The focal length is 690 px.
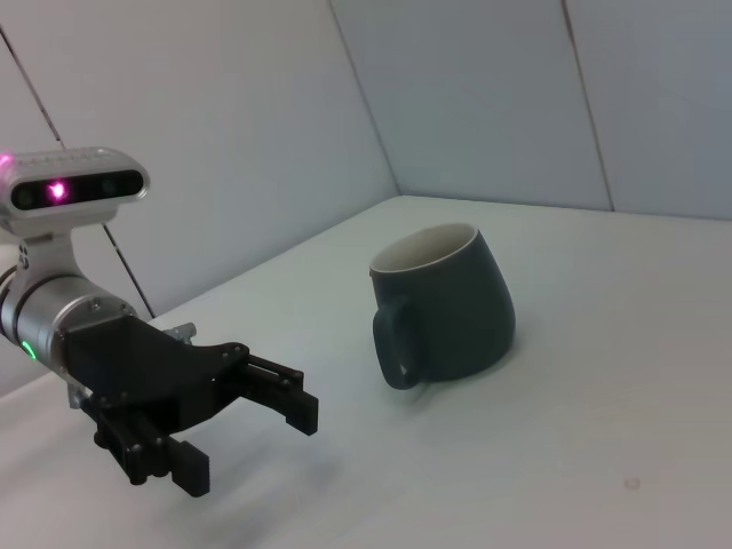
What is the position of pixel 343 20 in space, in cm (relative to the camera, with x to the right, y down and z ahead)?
(-3.8, -32.5, 88.3)

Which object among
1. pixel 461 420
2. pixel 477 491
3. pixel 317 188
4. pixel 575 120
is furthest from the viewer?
pixel 317 188

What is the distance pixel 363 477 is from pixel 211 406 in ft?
0.33

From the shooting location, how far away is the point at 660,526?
0.30 meters

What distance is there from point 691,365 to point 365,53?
2.010 feet

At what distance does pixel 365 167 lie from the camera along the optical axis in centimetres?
96.5

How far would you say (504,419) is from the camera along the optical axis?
0.41 m

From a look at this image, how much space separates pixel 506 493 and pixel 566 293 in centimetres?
21.7

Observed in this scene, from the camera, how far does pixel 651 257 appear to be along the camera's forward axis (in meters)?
0.54

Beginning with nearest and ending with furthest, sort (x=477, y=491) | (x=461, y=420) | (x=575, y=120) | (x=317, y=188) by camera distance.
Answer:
1. (x=477, y=491)
2. (x=461, y=420)
3. (x=575, y=120)
4. (x=317, y=188)

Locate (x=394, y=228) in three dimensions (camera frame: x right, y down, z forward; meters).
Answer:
(0.025, -0.059, 0.847)

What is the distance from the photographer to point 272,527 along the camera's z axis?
1.299ft

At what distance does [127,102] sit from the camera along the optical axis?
0.80 meters

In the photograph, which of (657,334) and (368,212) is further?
(368,212)

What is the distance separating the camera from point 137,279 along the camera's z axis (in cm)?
84.5

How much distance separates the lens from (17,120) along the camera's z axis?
2.471 feet

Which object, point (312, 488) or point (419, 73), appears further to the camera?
point (419, 73)

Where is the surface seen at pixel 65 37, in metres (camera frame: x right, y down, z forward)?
(-0.335, -0.260, 0.761)

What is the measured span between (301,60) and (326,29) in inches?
2.12

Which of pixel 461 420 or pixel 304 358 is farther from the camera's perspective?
pixel 304 358

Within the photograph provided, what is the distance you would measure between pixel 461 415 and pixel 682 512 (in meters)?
0.15

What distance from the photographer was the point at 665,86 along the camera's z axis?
1.773 ft

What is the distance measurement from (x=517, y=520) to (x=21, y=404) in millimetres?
583
